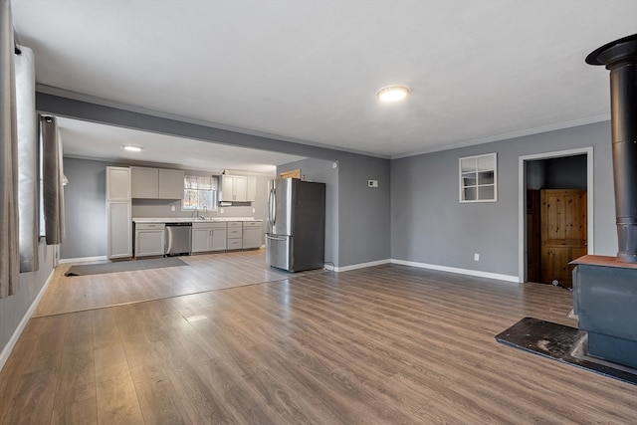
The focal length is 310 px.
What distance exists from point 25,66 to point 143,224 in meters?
5.67

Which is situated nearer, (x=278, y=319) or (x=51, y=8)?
(x=51, y=8)

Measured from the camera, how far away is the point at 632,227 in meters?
2.27

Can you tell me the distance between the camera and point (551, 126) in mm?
4258

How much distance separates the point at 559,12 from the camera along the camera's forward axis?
186cm

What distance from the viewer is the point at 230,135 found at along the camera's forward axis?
4.28 m

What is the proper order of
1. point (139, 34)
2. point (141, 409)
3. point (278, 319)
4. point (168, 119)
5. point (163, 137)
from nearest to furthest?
point (141, 409) → point (139, 34) → point (278, 319) → point (168, 119) → point (163, 137)

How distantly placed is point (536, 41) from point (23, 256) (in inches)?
147

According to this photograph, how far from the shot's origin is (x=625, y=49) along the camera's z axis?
7.19ft

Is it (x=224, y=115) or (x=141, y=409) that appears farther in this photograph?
(x=224, y=115)

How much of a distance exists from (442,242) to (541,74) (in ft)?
11.6

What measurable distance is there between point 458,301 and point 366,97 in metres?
2.67

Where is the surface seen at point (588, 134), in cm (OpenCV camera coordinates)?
(355, -102, 402)

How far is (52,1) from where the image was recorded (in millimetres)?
1764

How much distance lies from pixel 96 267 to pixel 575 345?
24.1 feet

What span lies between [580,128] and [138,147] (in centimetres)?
713

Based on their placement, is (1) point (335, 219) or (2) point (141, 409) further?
(1) point (335, 219)

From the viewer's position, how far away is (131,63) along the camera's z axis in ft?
8.18

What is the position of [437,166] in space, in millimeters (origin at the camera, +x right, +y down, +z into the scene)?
(2234, -860, 5750)

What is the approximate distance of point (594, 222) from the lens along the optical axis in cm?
395

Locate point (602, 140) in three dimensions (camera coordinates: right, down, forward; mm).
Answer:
(3623, -914, 3902)

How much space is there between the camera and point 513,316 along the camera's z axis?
3.22 metres

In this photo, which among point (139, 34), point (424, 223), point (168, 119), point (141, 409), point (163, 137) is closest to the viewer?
point (141, 409)
